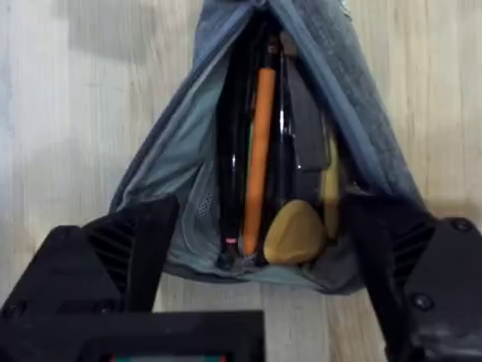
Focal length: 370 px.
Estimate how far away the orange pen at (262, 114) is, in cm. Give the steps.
Actual size ≈ 13.0 cm
Opposite edges: (247, 254), (271, 36)
Size in pixels = √((271 − 247)² + (254 − 36)²) = 219 px
Distance = focal length × actual size / size in pixels = 370 × 13.0 / 219 = 22.0 cm
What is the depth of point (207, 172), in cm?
22.8
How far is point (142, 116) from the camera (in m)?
0.26
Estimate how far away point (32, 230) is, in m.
0.27
